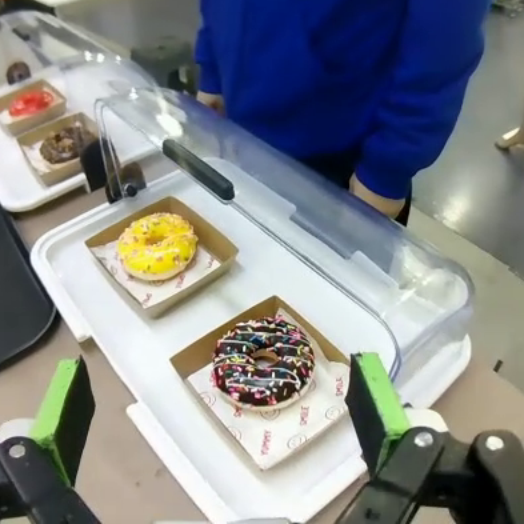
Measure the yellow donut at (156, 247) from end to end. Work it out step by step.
Real size: about 9.3 cm
Opposite edges: (118, 246), (195, 246)
Size in pixels = 195 - 118 = 77 px
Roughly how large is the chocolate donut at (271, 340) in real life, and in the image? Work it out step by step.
Real size: about 9.1 cm
Opposite edges: (214, 363), (314, 363)
Size in pixels = 314 - 214 = 100 px
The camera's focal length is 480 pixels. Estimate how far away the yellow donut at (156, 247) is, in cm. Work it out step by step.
Distance from the camera = focal length * real size / size in pixels = 480 * 9.3 / 77 = 58.0 cm
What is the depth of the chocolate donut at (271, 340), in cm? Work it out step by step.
Distance from the camera = focal length * real size / size in pixels = 480 * 9.1 / 100 = 43.7 cm
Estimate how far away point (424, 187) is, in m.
2.00
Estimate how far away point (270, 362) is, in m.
0.42
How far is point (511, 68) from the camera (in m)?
2.96
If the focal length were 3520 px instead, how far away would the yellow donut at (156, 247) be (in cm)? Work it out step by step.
Distance from the camera = focal length * real size / size in pixels = 3520 * 9.3 / 77 = 425.1 cm
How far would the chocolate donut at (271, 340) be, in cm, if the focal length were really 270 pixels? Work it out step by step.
Distance from the camera = focal length * real size / size in pixels = 270 * 9.1 / 100 = 24.6 cm
